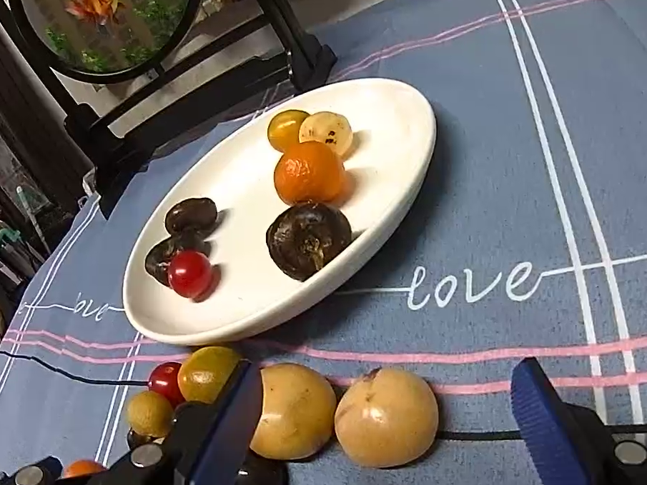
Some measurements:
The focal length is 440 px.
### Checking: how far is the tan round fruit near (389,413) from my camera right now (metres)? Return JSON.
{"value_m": 0.152}

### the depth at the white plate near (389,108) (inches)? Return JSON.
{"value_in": 12.3}

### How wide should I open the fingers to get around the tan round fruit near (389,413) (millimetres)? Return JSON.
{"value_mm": 39}

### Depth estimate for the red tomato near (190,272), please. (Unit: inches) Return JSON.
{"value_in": 10.5}

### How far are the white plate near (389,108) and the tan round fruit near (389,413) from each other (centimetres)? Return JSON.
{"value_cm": 23.1}

